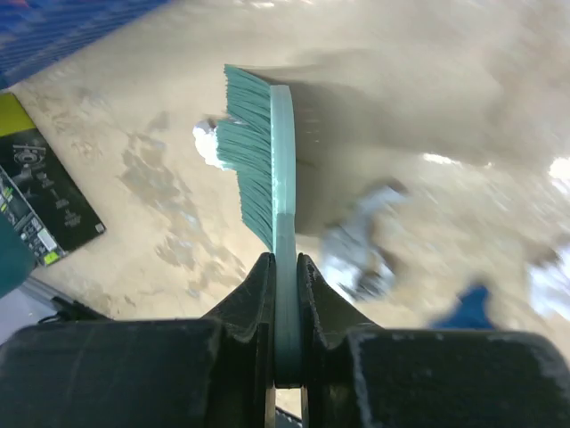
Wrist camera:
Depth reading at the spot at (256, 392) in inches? 2 inches
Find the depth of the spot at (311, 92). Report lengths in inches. 8 inches
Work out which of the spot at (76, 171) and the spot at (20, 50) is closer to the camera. the spot at (20, 50)
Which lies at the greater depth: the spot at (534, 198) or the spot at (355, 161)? the spot at (355, 161)
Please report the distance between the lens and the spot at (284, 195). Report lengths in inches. 6 inches
